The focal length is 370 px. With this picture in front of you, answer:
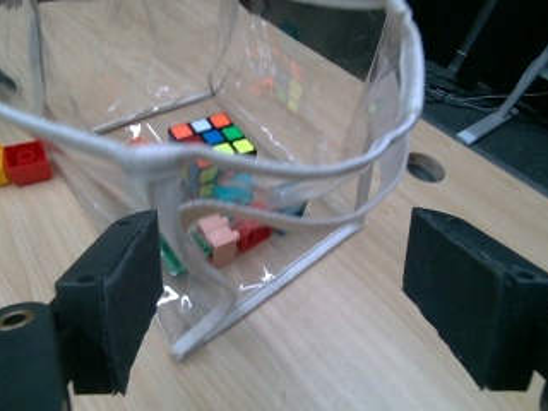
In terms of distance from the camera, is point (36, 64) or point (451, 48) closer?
point (36, 64)

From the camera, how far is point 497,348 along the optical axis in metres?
0.070

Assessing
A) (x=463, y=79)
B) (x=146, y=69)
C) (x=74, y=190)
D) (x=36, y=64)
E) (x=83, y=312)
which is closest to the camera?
(x=83, y=312)

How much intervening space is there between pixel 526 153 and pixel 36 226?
77.50 inches

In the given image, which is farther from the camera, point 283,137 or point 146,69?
point 146,69

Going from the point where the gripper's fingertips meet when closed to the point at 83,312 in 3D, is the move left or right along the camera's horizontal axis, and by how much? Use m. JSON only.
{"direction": "left", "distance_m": 0.035}

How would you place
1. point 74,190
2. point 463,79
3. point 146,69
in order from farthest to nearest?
1. point 463,79
2. point 146,69
3. point 74,190

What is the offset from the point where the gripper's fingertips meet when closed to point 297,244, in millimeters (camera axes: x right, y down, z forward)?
(18, 25, 214)

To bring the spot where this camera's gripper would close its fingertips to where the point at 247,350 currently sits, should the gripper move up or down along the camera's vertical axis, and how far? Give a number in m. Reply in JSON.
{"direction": "down", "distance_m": 0.093}

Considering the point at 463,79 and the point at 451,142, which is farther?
the point at 463,79

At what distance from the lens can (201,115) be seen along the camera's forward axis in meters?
0.419

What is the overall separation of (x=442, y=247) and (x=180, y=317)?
0.220 m

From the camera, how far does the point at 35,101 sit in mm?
299

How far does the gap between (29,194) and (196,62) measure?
272 mm

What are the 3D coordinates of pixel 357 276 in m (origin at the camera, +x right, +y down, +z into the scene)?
(0.069, 0.060, 0.317)

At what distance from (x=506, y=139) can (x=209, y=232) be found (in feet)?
6.193

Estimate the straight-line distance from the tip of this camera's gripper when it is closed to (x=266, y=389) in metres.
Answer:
0.174

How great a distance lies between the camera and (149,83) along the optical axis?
441mm

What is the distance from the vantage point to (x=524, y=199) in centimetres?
43.0

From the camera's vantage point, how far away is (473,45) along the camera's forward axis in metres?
1.943

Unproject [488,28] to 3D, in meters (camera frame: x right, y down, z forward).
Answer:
(1.029, -0.853, 1.849)

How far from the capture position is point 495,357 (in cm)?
7.1

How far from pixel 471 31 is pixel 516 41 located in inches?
9.94

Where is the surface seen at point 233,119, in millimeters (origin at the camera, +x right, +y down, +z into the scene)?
(-47, -99, 425)

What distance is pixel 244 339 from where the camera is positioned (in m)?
0.263

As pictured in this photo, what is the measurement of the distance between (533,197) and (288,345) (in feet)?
1.130

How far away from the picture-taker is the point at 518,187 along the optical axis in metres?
0.442
